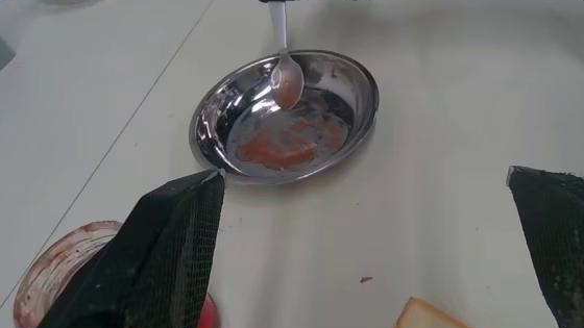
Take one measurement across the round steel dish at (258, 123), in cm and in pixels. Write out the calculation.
Actual size ≈ 13.9 cm
Endpoints: (189, 141), (378, 94)
Apparent size = √((378 - 189)² + (141 - 94)²) = 195 px
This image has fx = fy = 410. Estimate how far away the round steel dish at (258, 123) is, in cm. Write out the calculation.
Depth = focal length · actual size / apparent size = 410 · 13.9 / 195 = 29.2 cm
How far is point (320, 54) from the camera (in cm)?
33.5
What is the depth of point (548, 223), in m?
0.085
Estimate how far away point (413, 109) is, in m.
0.307
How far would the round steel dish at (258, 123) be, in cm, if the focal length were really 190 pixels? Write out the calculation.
Depth = focal length · actual size / apparent size = 190 · 13.9 / 195 = 13.5 cm
